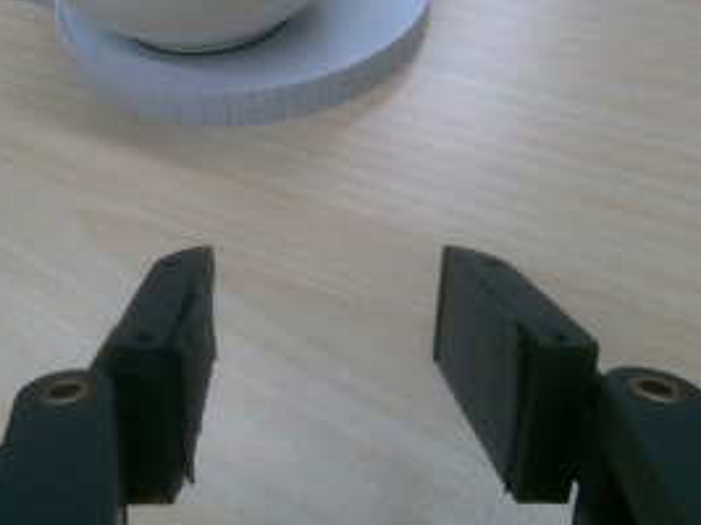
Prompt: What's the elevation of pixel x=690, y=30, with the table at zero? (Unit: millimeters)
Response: approximately 0 millimeters

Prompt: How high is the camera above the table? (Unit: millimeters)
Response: approximately 145 millimeters

